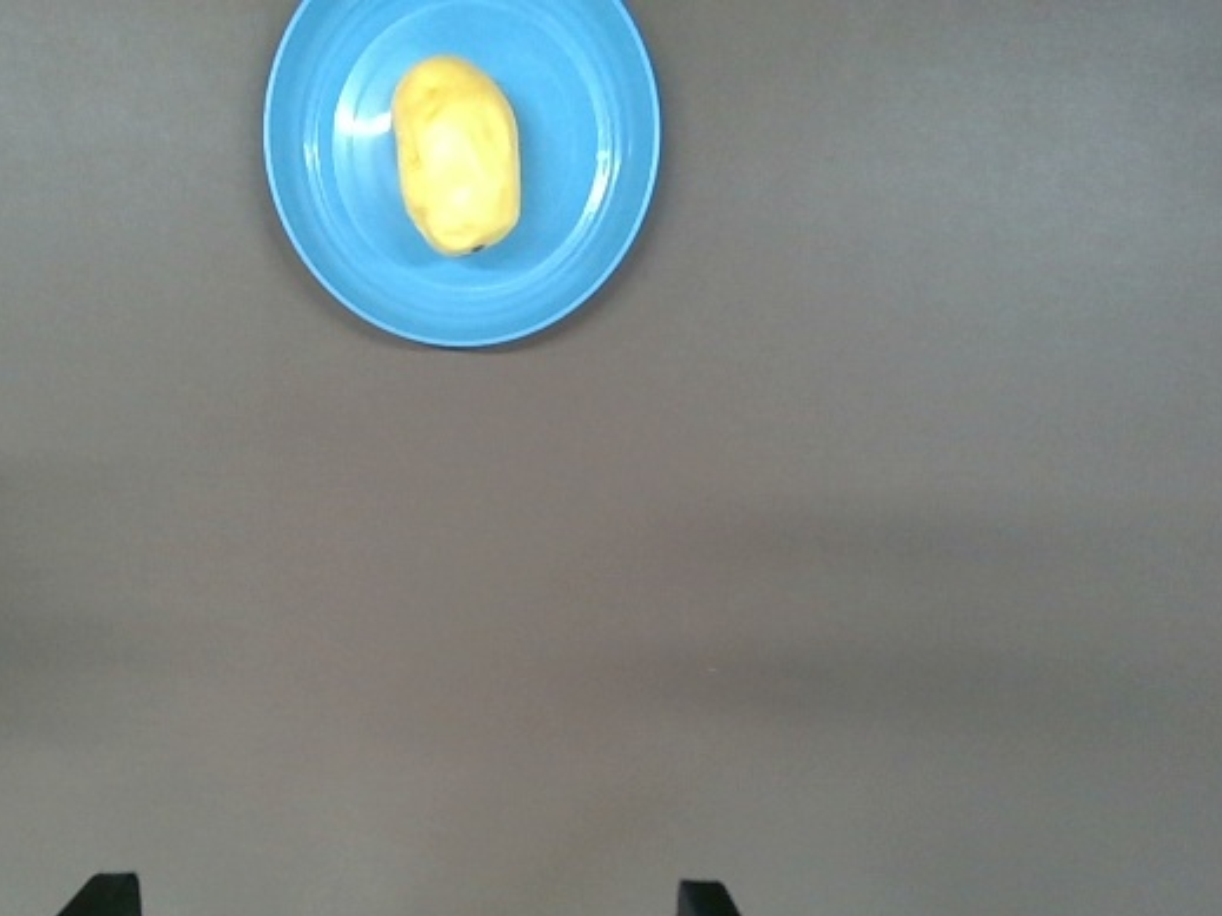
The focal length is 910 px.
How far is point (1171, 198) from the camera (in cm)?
47.2
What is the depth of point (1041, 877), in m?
0.585
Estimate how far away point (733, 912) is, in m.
0.134
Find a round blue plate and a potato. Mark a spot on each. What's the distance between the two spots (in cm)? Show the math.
Round blue plate: pixel (568, 60), depth ≈ 45.6 cm
Potato: pixel (453, 116), depth ≈ 42.6 cm
Difference across the image ≈ 7.2 cm
Depth difference = 45.6 − 42.6 = 3.0 cm
Distance = √(difference across the image² + depth difference²) = √(7.2² + 3.0²) = 7.8 cm
